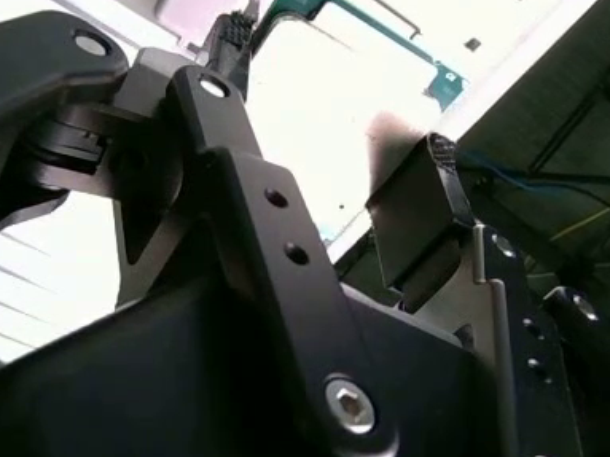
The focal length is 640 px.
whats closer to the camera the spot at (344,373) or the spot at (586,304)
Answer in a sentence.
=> That would be the spot at (344,373).
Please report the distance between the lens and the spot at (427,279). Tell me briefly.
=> Estimated at 5.6 in.
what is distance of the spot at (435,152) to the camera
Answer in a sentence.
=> It's about 6.2 in away.
